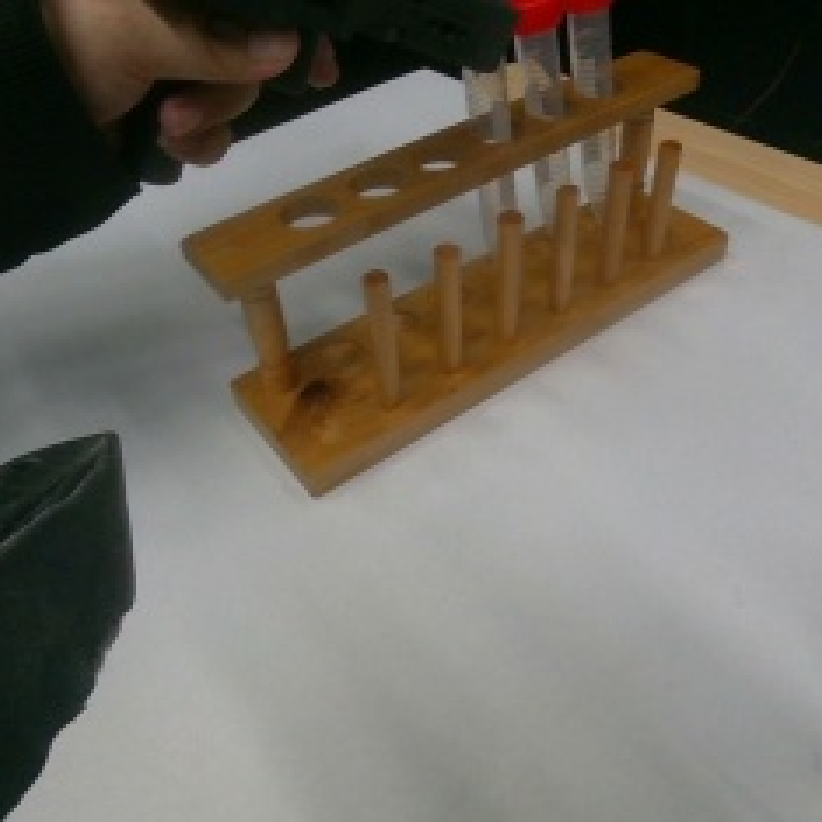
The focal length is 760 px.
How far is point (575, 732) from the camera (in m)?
0.221
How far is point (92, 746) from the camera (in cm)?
22.7
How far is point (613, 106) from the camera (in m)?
0.320
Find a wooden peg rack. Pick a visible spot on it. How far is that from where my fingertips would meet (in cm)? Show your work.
Where the fingertips would meet: pixel (482, 463), depth: about 11.2 cm
Wooden peg rack: pixel (348, 393), depth: about 30.9 cm
Ahead = object depth - fingertip depth = 30.9 - 11.2 = 19.7 cm
Right of the fingertips: about -3.9 cm
Down from the fingertips: about -1.7 cm
Total distance = sqrt(ahead^2 + right^2 + down^2) = sqrt(19.7^2 + (-3.9)^2 + (-1.7)^2) = 20.2 cm
